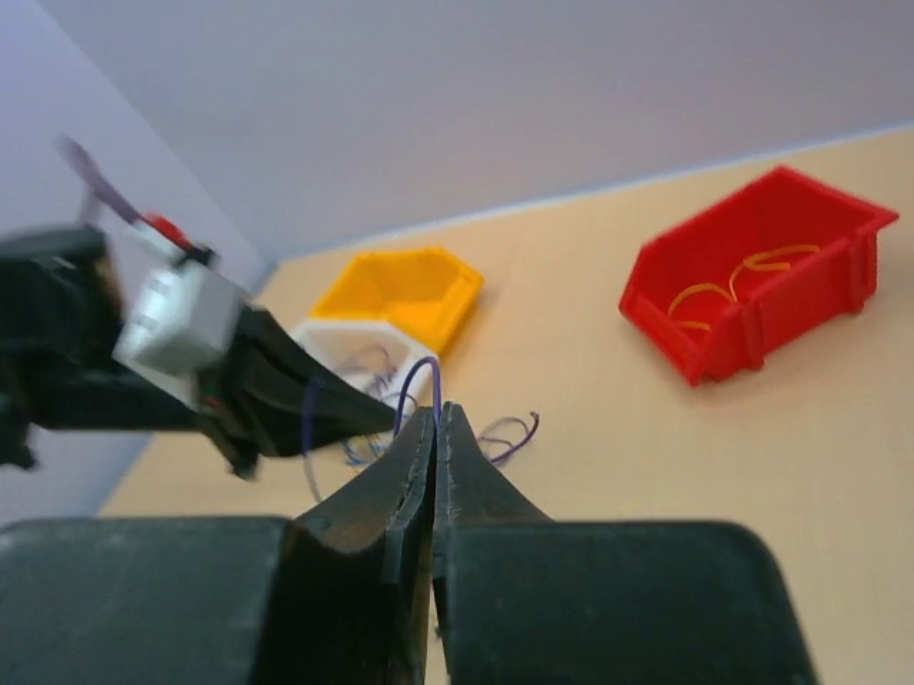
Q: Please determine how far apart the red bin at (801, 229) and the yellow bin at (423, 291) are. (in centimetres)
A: 39.6 cm
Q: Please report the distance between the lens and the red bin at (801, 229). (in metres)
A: 0.477 m
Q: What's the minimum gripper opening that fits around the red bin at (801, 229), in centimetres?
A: 12.8 cm
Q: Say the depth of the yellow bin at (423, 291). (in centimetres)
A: 68.4 cm
